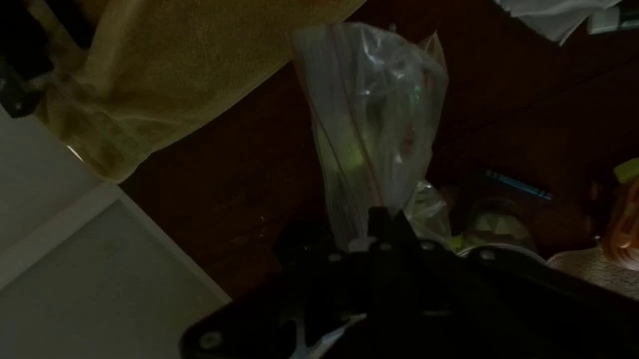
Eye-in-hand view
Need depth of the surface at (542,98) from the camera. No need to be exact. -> 35 centimeters
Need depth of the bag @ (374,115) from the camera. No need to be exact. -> 18 centimeters
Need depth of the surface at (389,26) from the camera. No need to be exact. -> 36 centimeters
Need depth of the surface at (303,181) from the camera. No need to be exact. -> 50 centimeters
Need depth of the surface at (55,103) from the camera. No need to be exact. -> 57 centimeters
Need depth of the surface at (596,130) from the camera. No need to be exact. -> 35 centimeters
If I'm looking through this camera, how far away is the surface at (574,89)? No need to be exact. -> 34 centimeters
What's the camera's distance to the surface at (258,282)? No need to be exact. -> 67 centimeters
